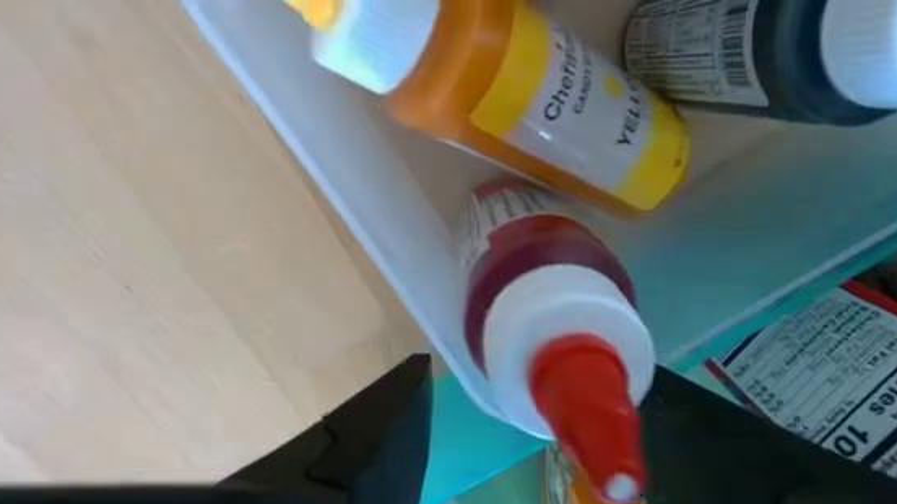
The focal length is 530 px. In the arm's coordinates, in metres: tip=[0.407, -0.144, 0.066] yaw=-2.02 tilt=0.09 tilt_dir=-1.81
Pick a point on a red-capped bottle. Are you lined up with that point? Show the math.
Red-capped bottle: pixel (558, 335)
Spot straight below the gripper: (494, 270)
Error right in the picture ≈ -0.001 m
Error up in the picture ≈ 0.021 m (measured parallel to the ground, though from here the point appears below the landing spot)
Picture right, in the arm's axes = (cos(yaw), sin(yaw)) = (cos(-2.02), sin(-2.02)) = (-0.434, -0.901)
Picture up, in the arm's axes = (-sin(yaw), cos(yaw)) = (0.901, -0.434)
Move = error right × picture right + error up × picture up = -0.001 × (-0.434, -0.901) + 0.021 × (0.901, -0.434) = (0.019, -0.008) m
Goal = tip + move = (0.407, -0.144) + (0.019, -0.008) = (0.426, -0.152) m
Length of the move = √(0.019² + (-0.008)²) = 0.021 m
Lined up (within 0.02 m)? 0.021 ≥ 0.02, so no
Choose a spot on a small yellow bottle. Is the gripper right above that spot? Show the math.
Small yellow bottle: pixel (486, 73)
Spot straight below the gripper: (494, 270)
Error right in the picture ≈ -0.008 m
Error up in the picture ≈ 0.060 m
Picture right, in the arm's axes = (cos(yaw), sin(yaw)) = (cos(-2.02), sin(-2.02)) = (-0.434, -0.901)
Picture up, in the arm's axes = (-sin(yaw), cos(yaw)) = (0.901, -0.434)
Move = error right × picture right + error up × picture up = -0.008 × (-0.434, -0.901) + 0.060 × (0.901, -0.434) = (0.058, -0.019) m
Goal = tip + move = (0.407, -0.144) + (0.058, -0.019) = (0.465, -0.163) m
Length of the move = √(0.058² + (-0.019)²) = 0.061 m
Lined up (within 0.02 m)? 0.061 ≥ 0.02, so no
